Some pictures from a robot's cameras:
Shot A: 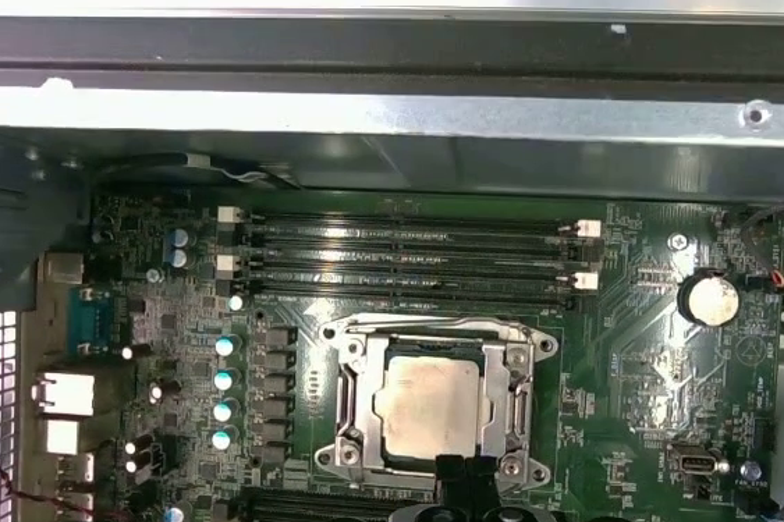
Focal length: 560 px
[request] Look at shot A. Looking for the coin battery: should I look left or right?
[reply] Right
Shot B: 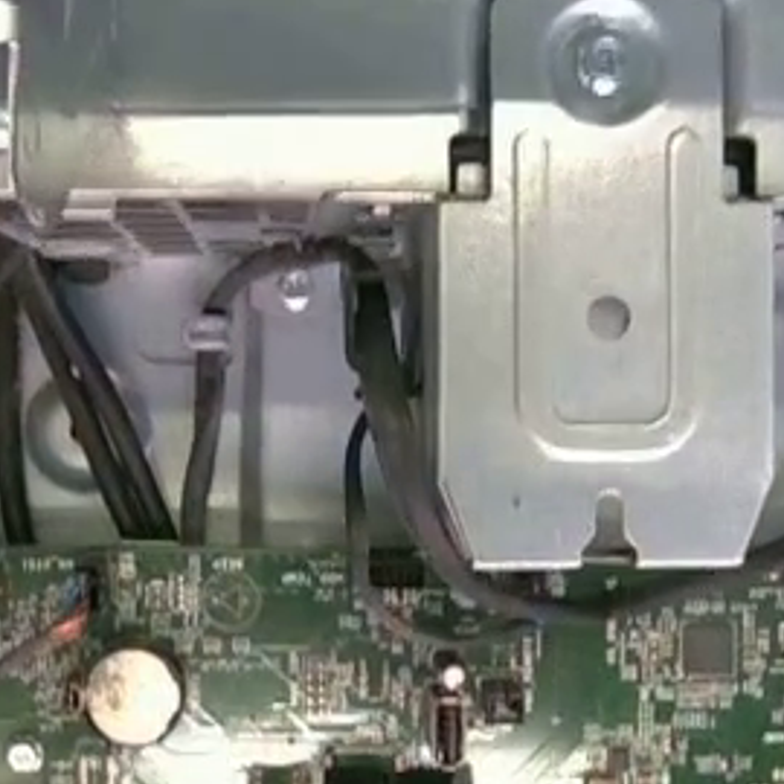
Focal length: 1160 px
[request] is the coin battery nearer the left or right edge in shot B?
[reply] Left
